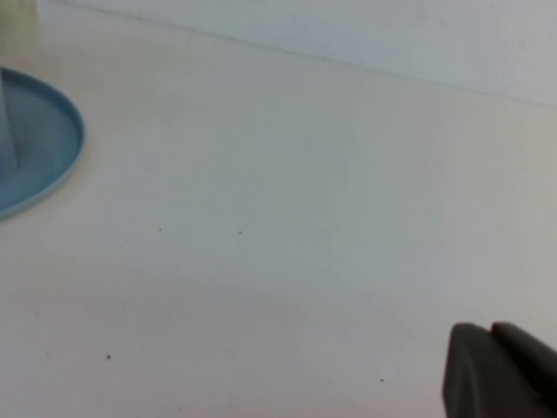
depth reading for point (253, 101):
17.7 inches
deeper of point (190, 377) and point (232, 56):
Point (232, 56)
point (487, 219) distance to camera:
15.5 inches
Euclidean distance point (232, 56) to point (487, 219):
10.8 inches
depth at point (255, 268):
12.2 inches
